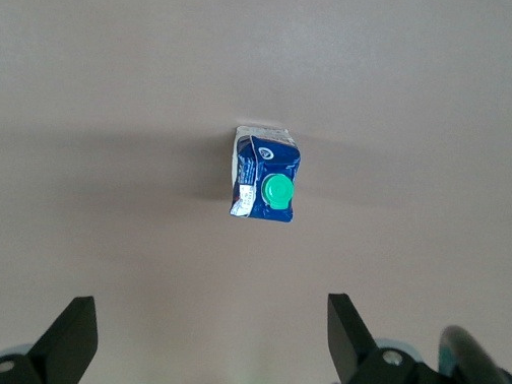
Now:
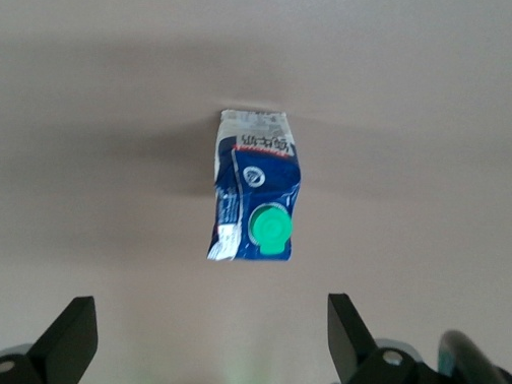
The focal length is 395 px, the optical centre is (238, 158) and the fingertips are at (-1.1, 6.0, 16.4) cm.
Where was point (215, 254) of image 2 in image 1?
[236, 210]
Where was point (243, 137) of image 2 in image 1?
[256, 135]
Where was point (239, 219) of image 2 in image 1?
[255, 181]
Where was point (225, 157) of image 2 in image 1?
[244, 143]
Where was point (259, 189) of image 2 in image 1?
[270, 161]
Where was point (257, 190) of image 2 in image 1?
[268, 161]
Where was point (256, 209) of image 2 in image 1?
[267, 176]
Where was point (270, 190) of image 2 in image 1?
[278, 161]
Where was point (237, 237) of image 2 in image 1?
[253, 195]
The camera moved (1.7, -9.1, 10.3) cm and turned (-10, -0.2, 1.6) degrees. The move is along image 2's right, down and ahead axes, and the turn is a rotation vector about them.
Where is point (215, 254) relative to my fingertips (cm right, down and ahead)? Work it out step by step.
Same point in image 1: (236, 210)
Lens distortion: small
Without the rotation = (236, 210) rotated by (10, 0.2, -1.6) degrees = (238, 141)
Disparity in y = 141 - 254 = -113 px
Pixels from centre = 141 - 158 = -17 px
Depth = (focal length * move down - pixels from centre * move ahead) / disparity = (395 * (-9.1) - (-17) * 10.3) / (-113) = (-3594.5 - (-175.1)) / (-113) = -3419.4 / (-113) = 30.3 cm
Right of the camera = (x - centre x) * depth / focal length = (215 - 238) * 30.3 / 395 = -1.8 cm
Down from the camera = (y - centre y) * depth / focal length = (254 - 158) * 30.3 / 395 = 7.4 cm
Offset = (right, down, depth) - fingertips = (-1.8, 7.4, 30.3) - (-1.1, 6.0, 16.4) = (-0.7, 1.4, 13.9) cm
Is that point where the fingertips would close? no
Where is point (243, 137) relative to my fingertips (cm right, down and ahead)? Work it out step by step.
Same point in image 1: (256, 135)
Lens distortion: small
Without the rotation = (256, 135) rotated by (10, 0.2, -1.6) degrees = (256, 64)
Disparity in y = 64 - 137 = -73 px
Pixels from centre = 64 - 158 = -94 px
Depth = (focal length * move down - pixels from centre * move ahead) / disparity = (395 * (-9.1) - (-94) * 10.3) / (-73) = (-3594.5 - (-968.2)) / (-73) = -2626.3 / (-73) = 36.0 cm
Right of the camera = (x - centre x) * depth / focal length = (243 - 238) * 36.0 / 395 = 0.5 cm
Down from the camera = (y - centre y) * depth / focal length = (137 - 158) * 36.0 / 395 = -1.9 cm
Offset = (right, down, depth) - fingertips = (0.5, -1.9, 36.0) - (-1.1, 6.0, 16.4) = (1.6, -7.9, 19.6) cm
Is that point where the fingertips would close? no
